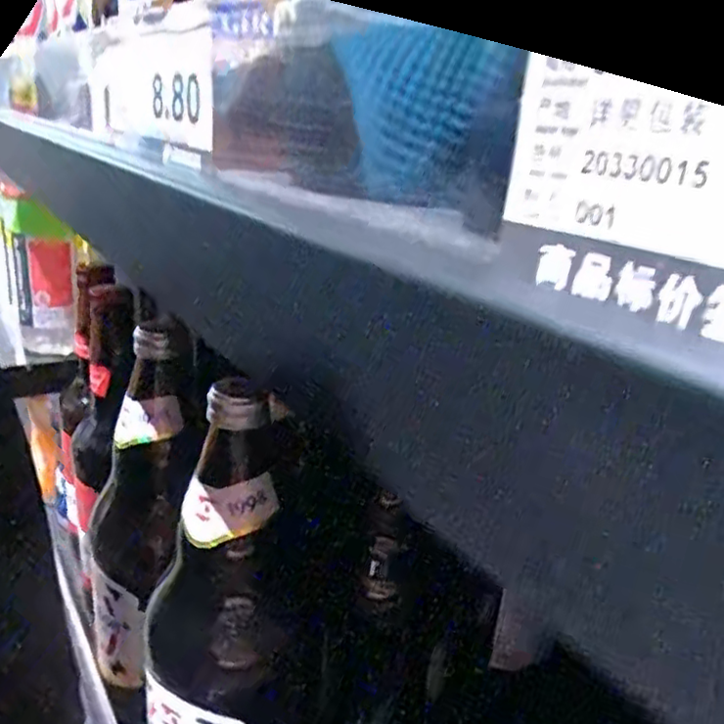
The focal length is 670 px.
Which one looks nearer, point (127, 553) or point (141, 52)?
point (141, 52)

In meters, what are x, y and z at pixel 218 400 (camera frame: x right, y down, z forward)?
(-0.064, 0.017, 0.300)

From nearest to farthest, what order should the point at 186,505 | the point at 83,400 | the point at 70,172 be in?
1. the point at 186,505
2. the point at 70,172
3. the point at 83,400

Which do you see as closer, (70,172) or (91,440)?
(70,172)

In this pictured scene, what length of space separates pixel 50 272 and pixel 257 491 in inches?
14.04

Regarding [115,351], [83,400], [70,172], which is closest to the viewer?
[70,172]

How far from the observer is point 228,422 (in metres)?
0.298

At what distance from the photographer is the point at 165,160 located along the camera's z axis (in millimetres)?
182

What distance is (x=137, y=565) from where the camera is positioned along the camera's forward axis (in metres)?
0.418

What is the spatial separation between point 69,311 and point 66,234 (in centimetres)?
6.7

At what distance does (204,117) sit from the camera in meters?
0.158

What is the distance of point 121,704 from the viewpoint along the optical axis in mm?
426

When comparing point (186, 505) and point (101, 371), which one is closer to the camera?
point (186, 505)

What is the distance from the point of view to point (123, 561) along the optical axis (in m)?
0.420

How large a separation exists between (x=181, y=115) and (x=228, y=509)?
0.620 ft

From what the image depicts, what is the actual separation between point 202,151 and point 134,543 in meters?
0.321

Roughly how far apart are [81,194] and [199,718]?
0.287 m

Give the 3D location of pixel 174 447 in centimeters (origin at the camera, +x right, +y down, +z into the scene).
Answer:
(-11.0, 5.0, 39.2)

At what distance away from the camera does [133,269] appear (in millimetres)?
371

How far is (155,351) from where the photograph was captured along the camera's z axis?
14.89 inches

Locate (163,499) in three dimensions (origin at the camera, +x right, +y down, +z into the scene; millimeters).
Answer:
(-119, 83, 403)

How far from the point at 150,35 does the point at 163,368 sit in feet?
0.733

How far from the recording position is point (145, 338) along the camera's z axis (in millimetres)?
378
